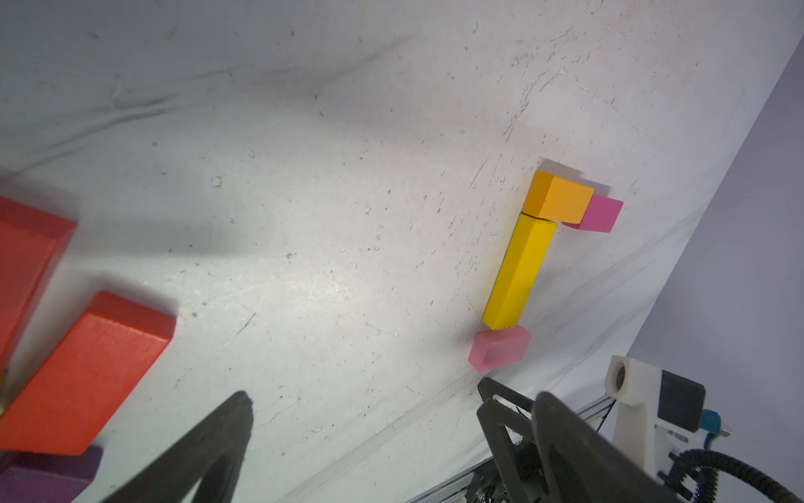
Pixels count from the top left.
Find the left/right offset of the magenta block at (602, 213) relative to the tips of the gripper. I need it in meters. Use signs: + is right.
+0.182
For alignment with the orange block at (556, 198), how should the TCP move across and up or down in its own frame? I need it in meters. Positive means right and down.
(+0.118, -0.025)
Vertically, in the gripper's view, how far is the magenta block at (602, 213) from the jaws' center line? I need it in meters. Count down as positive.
-0.001
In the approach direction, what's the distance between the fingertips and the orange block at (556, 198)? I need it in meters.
0.137
